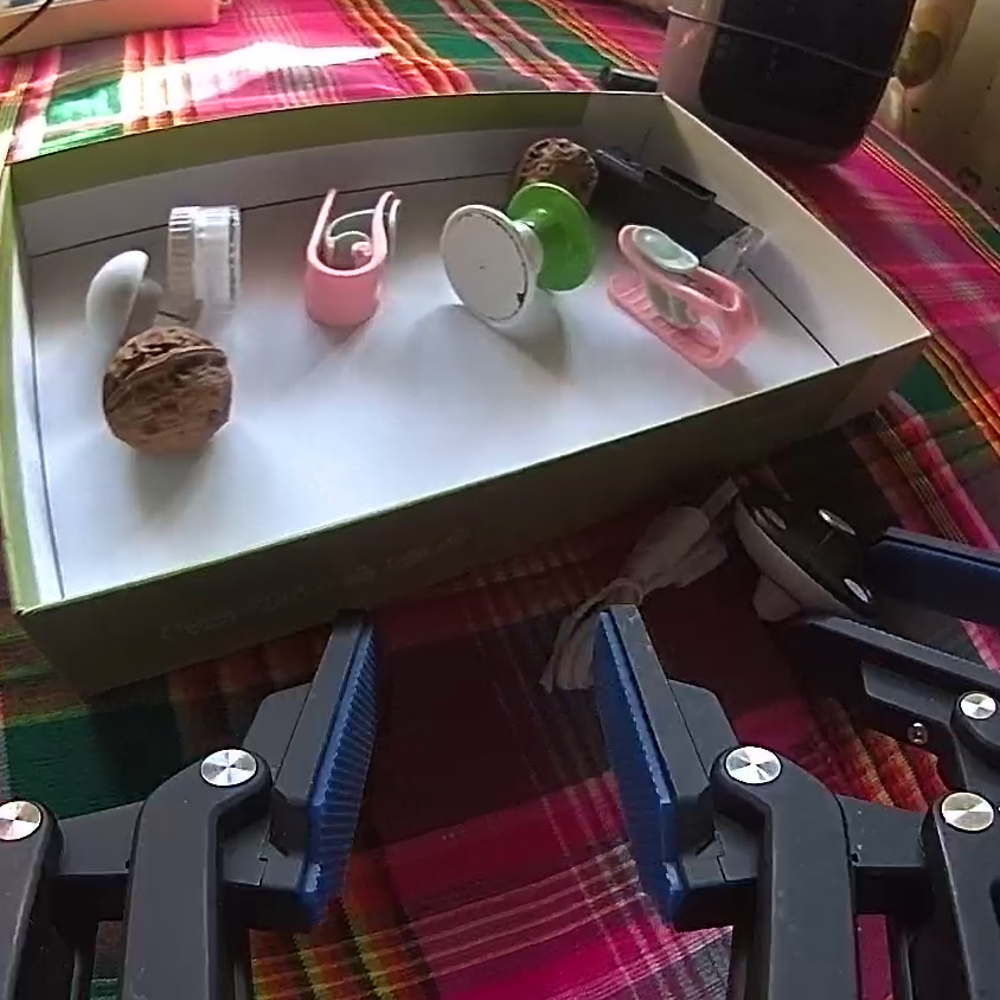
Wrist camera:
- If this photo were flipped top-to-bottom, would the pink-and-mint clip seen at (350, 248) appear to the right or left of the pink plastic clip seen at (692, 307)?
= left
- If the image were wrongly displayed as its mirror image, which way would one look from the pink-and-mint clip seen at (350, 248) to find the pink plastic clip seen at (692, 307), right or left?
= left
